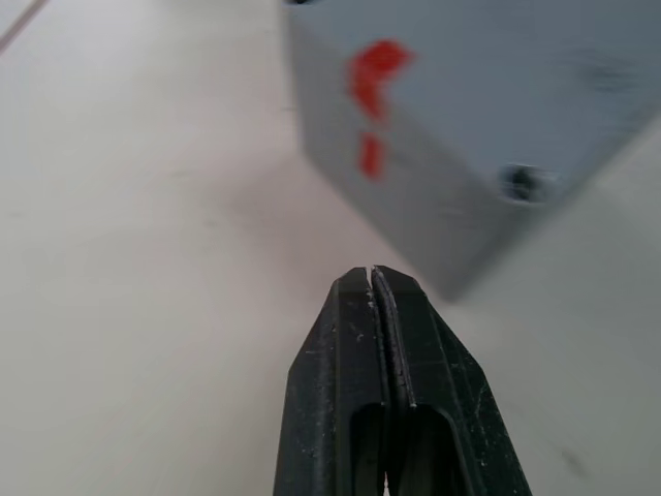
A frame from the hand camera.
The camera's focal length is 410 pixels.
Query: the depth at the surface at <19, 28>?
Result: About 18.2 centimeters from the camera.
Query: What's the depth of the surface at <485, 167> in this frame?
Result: It's 7.6 centimeters away.
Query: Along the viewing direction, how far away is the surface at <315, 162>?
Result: It's roughly 13.6 centimeters from the lens.
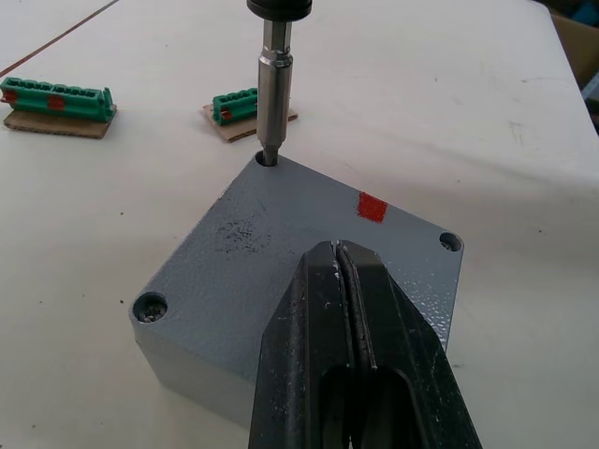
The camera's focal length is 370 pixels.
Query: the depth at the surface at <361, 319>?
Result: About 6.5 centimeters from the camera.
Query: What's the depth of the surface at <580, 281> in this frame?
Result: It's 19.4 centimeters away.
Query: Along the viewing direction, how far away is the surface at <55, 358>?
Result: It's roughly 12.6 centimeters from the lens.
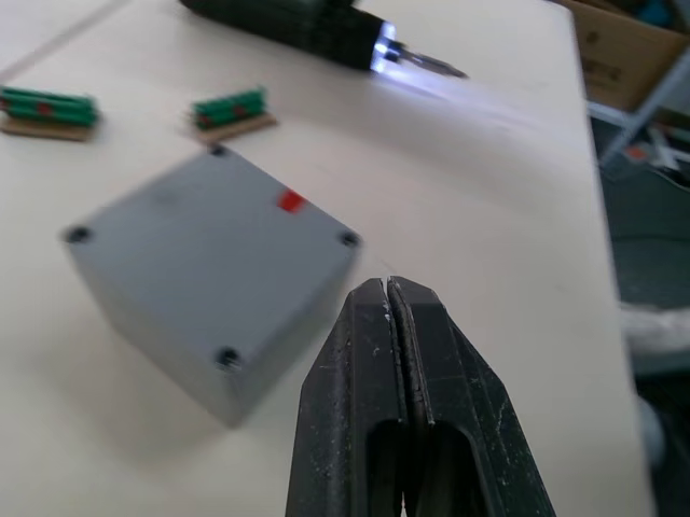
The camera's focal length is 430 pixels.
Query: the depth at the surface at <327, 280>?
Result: About 14.2 centimeters from the camera.
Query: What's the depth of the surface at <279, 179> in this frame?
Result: It's 24.6 centimeters away.
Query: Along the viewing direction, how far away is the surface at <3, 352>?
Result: It's roughly 16.4 centimeters from the lens.
